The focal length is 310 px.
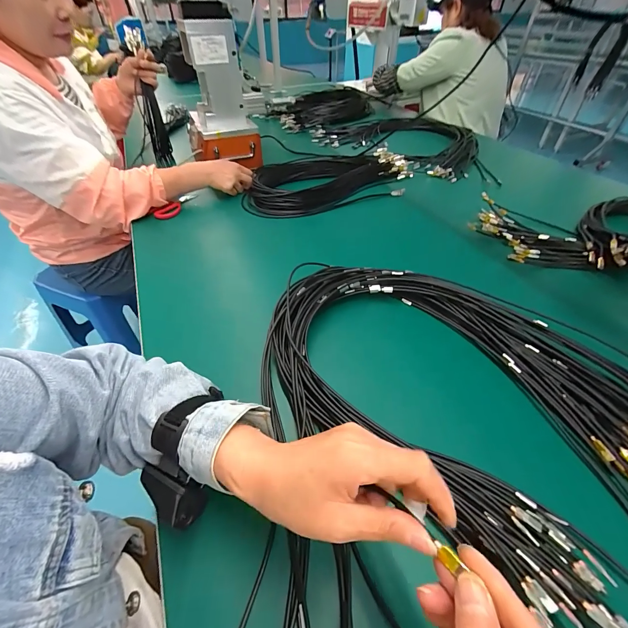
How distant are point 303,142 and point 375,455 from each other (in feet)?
3.901

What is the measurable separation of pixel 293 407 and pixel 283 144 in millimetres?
1024

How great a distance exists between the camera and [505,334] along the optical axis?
0.416 metres

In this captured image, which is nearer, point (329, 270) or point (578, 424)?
point (578, 424)

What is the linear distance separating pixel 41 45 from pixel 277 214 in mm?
534

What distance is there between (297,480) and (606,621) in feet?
0.821

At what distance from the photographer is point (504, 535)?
259mm

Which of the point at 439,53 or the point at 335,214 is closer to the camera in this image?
the point at 335,214

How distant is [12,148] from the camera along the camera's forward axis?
570 millimetres

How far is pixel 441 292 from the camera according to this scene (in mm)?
470

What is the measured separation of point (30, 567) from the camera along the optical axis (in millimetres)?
185

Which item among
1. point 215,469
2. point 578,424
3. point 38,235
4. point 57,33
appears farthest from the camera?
point 38,235

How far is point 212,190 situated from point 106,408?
64.0 centimetres

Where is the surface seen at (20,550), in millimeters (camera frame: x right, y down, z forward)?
(-175, 141, 182)

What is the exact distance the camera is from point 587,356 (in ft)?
1.262

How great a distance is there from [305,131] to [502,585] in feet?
4.468

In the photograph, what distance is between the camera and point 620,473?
1.018ft

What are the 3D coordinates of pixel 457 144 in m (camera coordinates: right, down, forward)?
(0.464, -0.549, 0.991)

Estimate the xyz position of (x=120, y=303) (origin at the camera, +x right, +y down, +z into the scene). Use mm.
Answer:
(-604, -32, 959)

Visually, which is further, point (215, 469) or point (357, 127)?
point (357, 127)

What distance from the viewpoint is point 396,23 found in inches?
63.33

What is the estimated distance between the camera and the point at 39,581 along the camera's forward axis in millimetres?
187

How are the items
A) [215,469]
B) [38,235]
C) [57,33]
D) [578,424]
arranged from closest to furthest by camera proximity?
[215,469] → [578,424] → [57,33] → [38,235]
